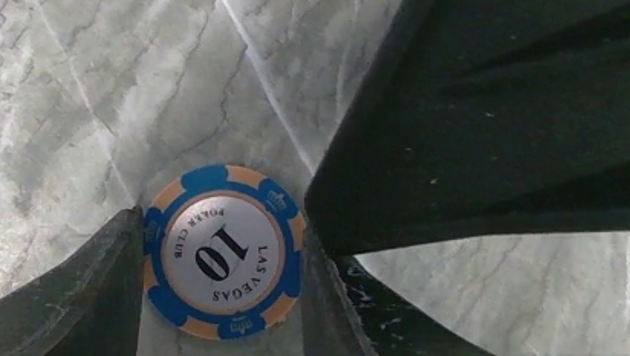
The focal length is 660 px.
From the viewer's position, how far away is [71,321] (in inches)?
3.30

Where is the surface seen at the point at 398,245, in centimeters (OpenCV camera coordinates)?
(1.4, 1.1, 11.3)

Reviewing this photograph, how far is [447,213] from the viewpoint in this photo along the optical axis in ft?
0.347

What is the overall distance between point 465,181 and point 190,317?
0.251 ft

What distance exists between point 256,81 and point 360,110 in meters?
0.061

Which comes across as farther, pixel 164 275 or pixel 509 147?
pixel 164 275

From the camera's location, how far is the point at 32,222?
0.479ft

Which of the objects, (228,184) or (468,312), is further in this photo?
(468,312)

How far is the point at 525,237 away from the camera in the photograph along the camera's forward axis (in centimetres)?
17.6

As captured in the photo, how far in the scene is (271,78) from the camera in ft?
0.524

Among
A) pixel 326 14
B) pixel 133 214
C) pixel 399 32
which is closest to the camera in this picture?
pixel 399 32

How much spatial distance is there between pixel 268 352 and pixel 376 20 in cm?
8.6

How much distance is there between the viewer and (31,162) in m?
0.146

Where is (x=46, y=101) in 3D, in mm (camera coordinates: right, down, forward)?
(-62, -18, 147)

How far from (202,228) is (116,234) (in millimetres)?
29

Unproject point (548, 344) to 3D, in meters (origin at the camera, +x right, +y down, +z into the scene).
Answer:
(0.059, 0.043, 0.177)

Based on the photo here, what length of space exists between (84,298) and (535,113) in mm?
68

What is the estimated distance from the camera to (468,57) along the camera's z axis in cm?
9.3

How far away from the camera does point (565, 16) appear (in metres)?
0.086

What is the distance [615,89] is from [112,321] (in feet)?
0.258

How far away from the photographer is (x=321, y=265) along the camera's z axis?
0.375 feet

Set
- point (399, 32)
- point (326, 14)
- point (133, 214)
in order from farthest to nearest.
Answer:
1. point (326, 14)
2. point (133, 214)
3. point (399, 32)
